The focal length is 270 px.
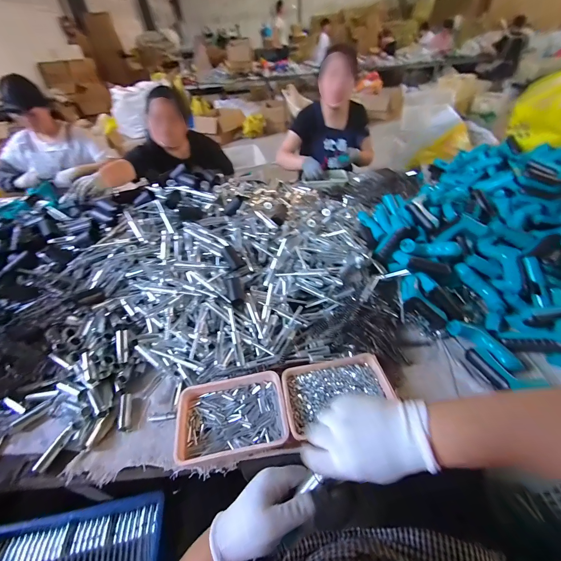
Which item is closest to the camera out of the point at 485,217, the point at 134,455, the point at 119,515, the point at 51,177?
the point at 134,455

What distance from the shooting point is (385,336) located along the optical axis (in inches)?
24.58

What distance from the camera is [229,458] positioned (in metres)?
0.48

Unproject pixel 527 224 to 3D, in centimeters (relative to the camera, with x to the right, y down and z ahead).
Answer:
(69.5, -15.6, 77.3)

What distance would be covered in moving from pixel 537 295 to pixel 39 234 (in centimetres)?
123.1

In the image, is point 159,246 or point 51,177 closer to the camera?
point 159,246

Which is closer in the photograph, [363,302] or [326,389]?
[326,389]

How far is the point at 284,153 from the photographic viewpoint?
1527 millimetres

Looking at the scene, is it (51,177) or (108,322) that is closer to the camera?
(108,322)

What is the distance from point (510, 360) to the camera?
1.838 ft

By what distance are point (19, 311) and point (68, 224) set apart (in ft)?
0.81

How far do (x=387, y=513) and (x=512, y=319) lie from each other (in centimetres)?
65.5

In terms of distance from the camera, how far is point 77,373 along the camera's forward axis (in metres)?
0.58

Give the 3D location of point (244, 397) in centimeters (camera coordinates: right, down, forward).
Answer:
(-7.3, 23.6, 55.2)

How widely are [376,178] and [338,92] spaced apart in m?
0.52

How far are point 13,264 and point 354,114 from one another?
161.9 cm

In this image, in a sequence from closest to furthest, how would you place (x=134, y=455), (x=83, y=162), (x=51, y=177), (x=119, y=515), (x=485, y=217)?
(x=134, y=455)
(x=119, y=515)
(x=485, y=217)
(x=51, y=177)
(x=83, y=162)

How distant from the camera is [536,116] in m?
1.01

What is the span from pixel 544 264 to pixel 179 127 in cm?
150.1

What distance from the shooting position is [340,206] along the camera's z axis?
1.08m

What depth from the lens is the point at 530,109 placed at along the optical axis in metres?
1.02

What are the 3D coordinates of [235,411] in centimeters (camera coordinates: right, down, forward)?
(-8.9, 25.8, 53.4)

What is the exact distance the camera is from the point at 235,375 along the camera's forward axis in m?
0.58
